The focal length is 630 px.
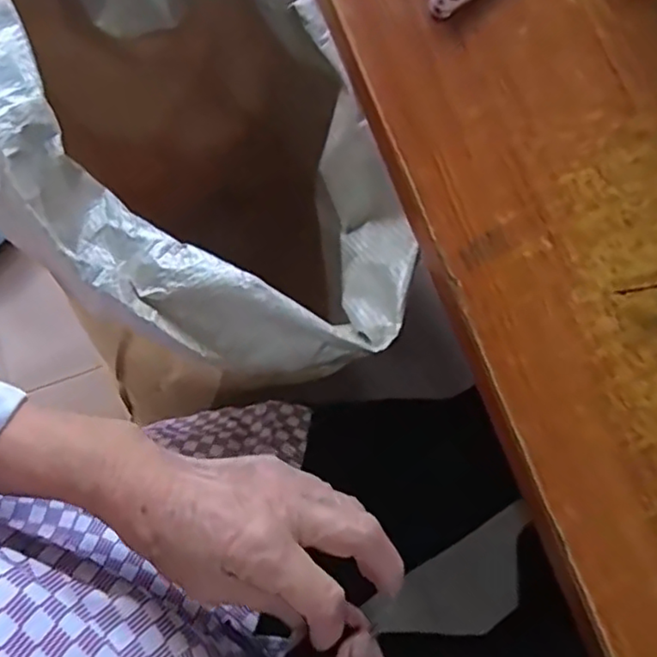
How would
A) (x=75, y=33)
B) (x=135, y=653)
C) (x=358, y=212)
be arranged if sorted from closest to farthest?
(x=135, y=653)
(x=358, y=212)
(x=75, y=33)

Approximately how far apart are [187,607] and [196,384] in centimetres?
24.4

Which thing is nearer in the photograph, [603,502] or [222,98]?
[603,502]

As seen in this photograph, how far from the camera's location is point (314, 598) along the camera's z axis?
28.9cm

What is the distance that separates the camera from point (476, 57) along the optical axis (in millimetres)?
423

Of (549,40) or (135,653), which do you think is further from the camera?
(549,40)

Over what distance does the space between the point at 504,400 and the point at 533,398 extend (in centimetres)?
1.7

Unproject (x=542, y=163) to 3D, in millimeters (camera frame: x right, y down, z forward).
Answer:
(135, -105, 411)

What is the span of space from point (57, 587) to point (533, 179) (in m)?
0.361

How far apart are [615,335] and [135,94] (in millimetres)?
526

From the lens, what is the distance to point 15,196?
1.248ft

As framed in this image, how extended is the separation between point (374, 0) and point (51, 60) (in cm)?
35.5

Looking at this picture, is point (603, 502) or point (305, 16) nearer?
point (603, 502)

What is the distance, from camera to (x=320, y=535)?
11.91 inches

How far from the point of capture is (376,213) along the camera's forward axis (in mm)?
485

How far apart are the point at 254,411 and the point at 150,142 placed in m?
0.425

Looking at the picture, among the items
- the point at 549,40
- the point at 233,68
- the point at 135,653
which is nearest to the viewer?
the point at 135,653

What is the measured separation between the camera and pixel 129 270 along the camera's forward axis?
1.392 ft

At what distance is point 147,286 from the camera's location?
416mm

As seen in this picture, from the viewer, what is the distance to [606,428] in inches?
15.08

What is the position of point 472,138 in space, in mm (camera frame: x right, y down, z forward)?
(92, -123, 414)

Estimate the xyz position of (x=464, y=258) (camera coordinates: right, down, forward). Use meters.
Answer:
(0.083, -0.043, 0.397)

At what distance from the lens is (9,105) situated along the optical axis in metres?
0.388
